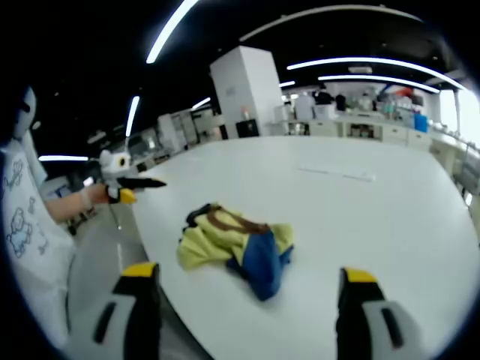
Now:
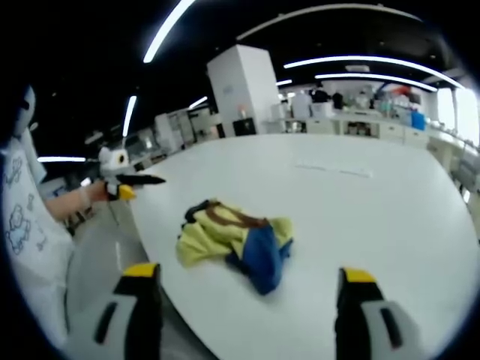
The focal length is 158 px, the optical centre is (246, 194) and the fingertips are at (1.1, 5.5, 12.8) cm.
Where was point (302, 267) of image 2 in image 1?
[303, 272]
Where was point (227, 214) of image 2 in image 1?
[228, 218]
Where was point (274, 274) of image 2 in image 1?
[273, 281]
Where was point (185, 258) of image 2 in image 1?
[186, 262]
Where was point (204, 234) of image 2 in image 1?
[205, 238]
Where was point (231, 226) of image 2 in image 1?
[231, 231]
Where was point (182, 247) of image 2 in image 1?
[183, 251]
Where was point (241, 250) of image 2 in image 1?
[241, 256]
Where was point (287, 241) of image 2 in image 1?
[288, 248]
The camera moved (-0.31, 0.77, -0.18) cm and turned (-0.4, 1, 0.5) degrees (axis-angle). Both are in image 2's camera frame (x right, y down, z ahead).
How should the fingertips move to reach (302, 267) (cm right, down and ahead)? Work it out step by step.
Same point in image 1: (303, 272)
Lens distortion: too large to triangulate
Estimated depth: about 23.0 cm
Right of the camera: about 9.3 cm
Down from the camera: about 12.2 cm
Offset = (right, down, depth) - fingertips = (9.3, 12.2, 23.0) - (1.1, 5.5, 12.8) = (8.2, 6.7, 10.2) cm
Would the fingertips close on that exact spot? no
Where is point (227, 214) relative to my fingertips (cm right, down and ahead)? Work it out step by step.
Same point in image 1: (228, 218)
Lens distortion: small
Without the rotation = (228, 218) rotated by (0.4, -1, -0.5) degrees = (225, 217)
Disparity in y = 217 - 214 = 3 px, too small to triangulate
Estimated depth: about 33.5 cm
Right of the camera = (x - centre x) * depth / focal length = (227 - 246) * 33.5 / 158 = -4.0 cm
Down from the camera = (y - centre y) * depth / focal length = (214 - 194) * 33.5 / 158 = 4.2 cm
Offset = (right, down, depth) - fingertips = (-4.0, 4.2, 33.5) - (1.1, 5.5, 12.8) = (-5.1, -1.3, 20.7) cm
Would the fingertips close on that exact spot? no
